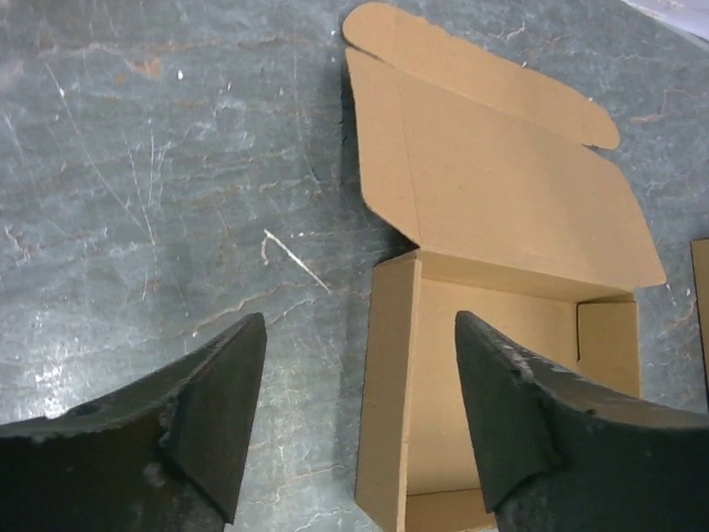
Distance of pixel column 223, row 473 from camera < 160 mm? Yes
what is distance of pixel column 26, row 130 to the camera 254 mm
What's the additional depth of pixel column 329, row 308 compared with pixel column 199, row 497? 243 mm
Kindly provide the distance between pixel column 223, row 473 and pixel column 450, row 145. 329 mm
